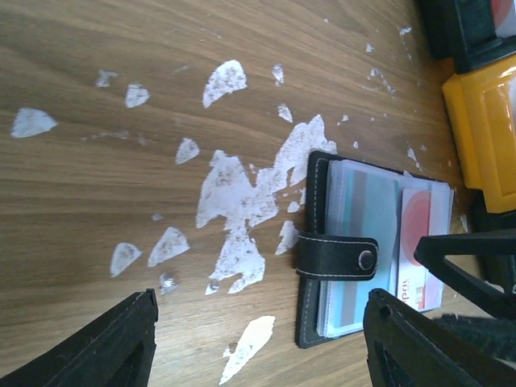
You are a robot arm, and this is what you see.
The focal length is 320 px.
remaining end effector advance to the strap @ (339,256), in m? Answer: 0.054 m
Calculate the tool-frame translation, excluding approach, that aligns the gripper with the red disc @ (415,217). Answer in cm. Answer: 10.9 cm right and 3.5 cm down
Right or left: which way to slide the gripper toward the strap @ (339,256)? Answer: right
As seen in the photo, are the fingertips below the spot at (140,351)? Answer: no
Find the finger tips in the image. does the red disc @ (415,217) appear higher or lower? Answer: higher
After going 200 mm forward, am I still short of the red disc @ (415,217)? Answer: no
